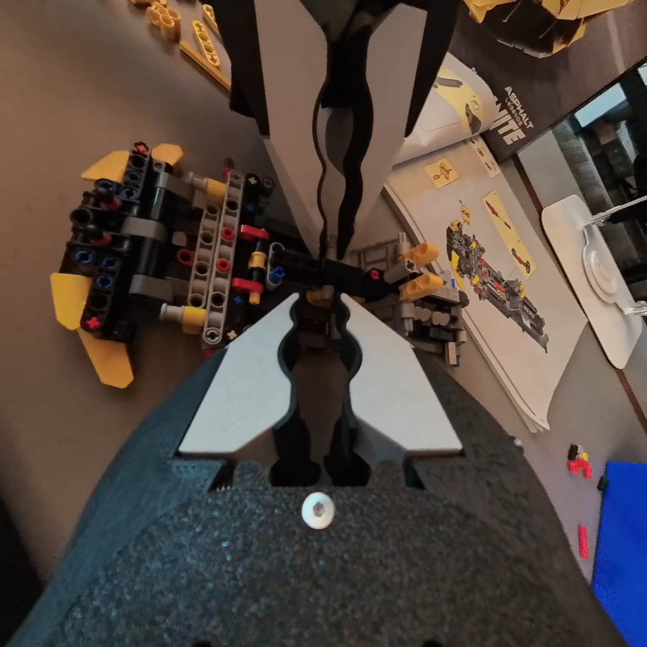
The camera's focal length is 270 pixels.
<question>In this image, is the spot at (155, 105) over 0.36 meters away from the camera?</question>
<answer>no</answer>
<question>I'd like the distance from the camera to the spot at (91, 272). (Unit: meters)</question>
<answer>about 0.104 meters</answer>
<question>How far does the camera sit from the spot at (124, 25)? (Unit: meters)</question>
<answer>about 0.153 meters</answer>
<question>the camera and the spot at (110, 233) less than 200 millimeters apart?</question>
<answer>yes</answer>
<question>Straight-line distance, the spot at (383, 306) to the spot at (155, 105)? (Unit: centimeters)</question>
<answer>about 16.9 centimeters</answer>
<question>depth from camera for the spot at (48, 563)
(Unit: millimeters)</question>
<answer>about 96 millimeters</answer>
